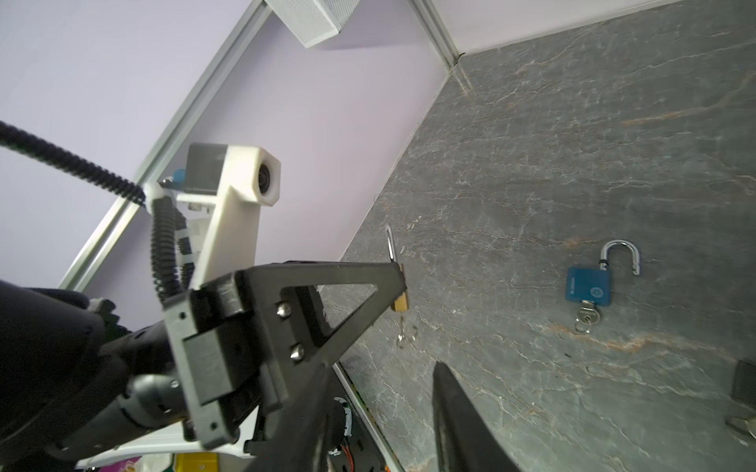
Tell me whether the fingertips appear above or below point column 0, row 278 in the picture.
Below
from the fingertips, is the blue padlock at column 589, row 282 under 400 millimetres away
Yes
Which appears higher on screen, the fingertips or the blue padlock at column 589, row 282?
The blue padlock at column 589, row 282
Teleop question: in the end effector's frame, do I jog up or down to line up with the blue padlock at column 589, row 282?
Down
